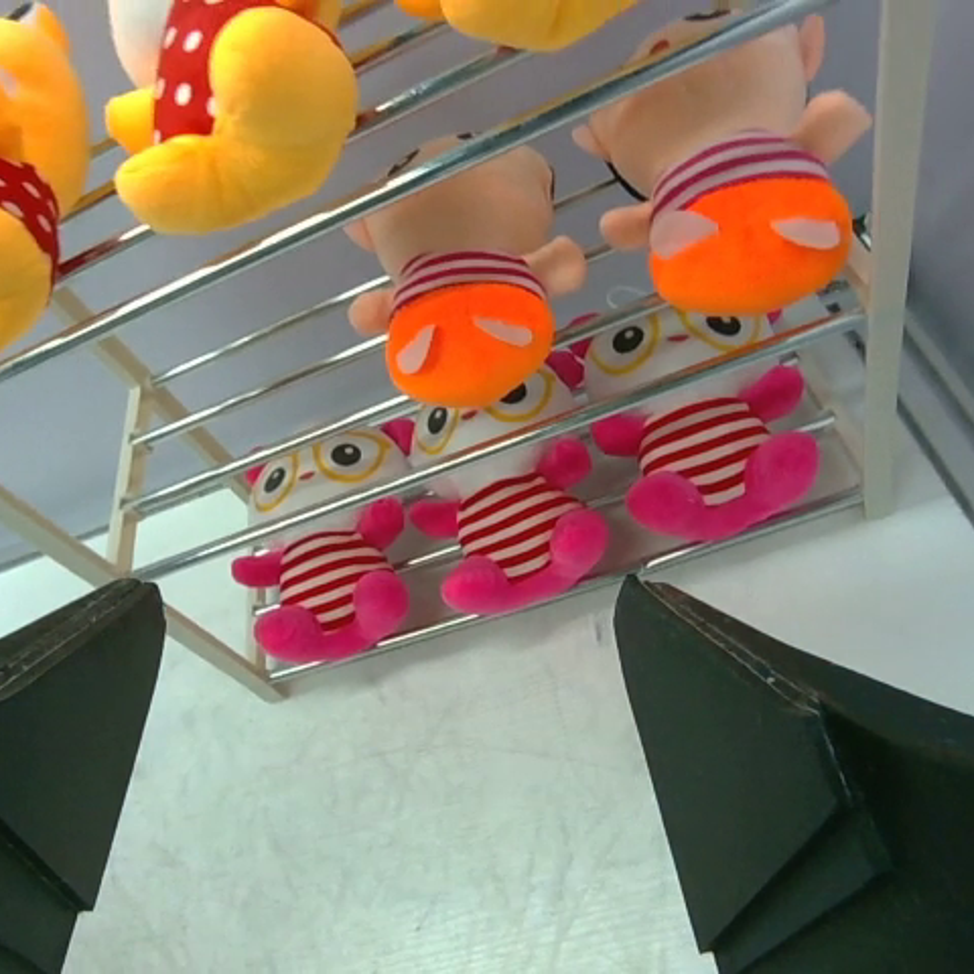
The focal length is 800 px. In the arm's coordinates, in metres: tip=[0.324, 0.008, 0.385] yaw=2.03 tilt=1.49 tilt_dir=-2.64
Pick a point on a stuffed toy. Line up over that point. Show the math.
Stuffed toy: pixel (234, 126)
Where the gripper would land: (689, 887)
Offset right in the picture ≈ -0.055 m
Offset up in the picture ≈ 0.189 m
Picture right, in the arm's axes = (cos(yaw), sin(yaw)) = (cos(2.03), sin(2.03)) = (-0.443, 0.896)
Picture up, in the arm's axes = (-sin(yaw), cos(yaw)) = (-0.896, -0.443)
Move = offset right × picture right + offset up × picture up = -0.055 × (-0.443, 0.896) + 0.189 × (-0.896, -0.443) = (-0.145, -0.133) m
New position = tip + move = (0.324, 0.008) + (-0.145, -0.133) = (0.179, -0.125) m
Length of the move = √((-0.145)² + (-0.133)²) = 0.197 m
Lined up to begin with (within 0.02 m)? 0.197 ≥ 0.02, so no
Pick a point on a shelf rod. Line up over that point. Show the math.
Shelf rod: pixel (445, 167)
Where the gripper would land: (689, 887)
Offset right in the picture ≈ 0.005 m, ignoring height (the point only appears left of the landing spot because of the viewpoint)
Offset up in the picture ≈ 0.191 m
Picture right, in the arm's axes = (cos(yaw), sin(yaw)) = (cos(2.03), sin(2.03)) = (-0.443, 0.896)
Picture up, in the arm's axes = (-sin(yaw), cos(yaw)) = (-0.896, -0.443)
Move = offset right × picture right + offset up × picture up = 0.005 × (-0.443, 0.896) + 0.191 × (-0.896, -0.443) = (-0.173, -0.080) m
New position = tip + move = (0.324, 0.008) + (-0.173, -0.080) = (0.151, -0.072) m
Length of the move = √((-0.173)² + (-0.080)²) = 0.191 m
Lined up to begin with (within 0.02 m)? 0.191 ≥ 0.02, so no
